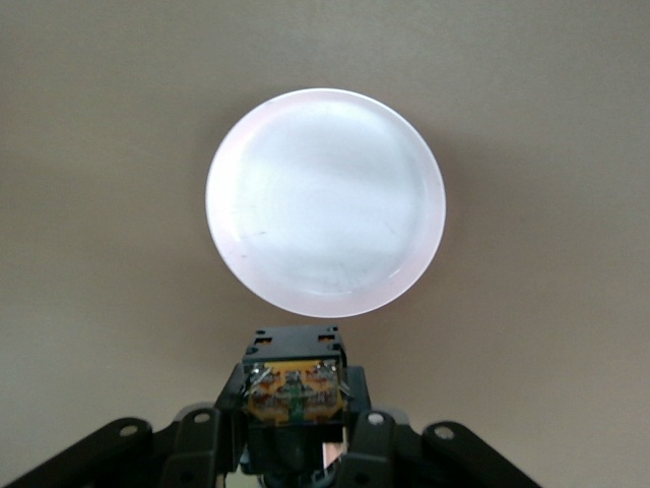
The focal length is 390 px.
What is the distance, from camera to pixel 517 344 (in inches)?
13.93

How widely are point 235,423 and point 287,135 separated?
0.222m

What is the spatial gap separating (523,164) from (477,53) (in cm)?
8.7

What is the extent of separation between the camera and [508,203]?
0.306 meters

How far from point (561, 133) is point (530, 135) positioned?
21mm

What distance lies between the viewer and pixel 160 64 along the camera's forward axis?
11.50 inches

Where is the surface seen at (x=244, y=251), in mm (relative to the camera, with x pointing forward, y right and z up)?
(338, -71, -5)

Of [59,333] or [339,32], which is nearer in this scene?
[339,32]

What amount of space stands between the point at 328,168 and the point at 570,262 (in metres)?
0.212

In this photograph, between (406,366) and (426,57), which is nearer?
(426,57)

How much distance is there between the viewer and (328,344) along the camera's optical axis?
0.139 metres

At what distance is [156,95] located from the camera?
0.301m

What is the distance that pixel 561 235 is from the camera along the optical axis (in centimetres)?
31.1

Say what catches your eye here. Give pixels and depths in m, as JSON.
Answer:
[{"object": "orange switch", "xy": [295, 391], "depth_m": 0.127}]

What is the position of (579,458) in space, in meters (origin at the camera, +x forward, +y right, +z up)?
(0.399, 0.258, -0.217)

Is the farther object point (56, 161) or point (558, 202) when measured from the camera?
point (56, 161)

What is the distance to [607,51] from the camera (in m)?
0.260

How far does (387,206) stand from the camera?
12.35 inches
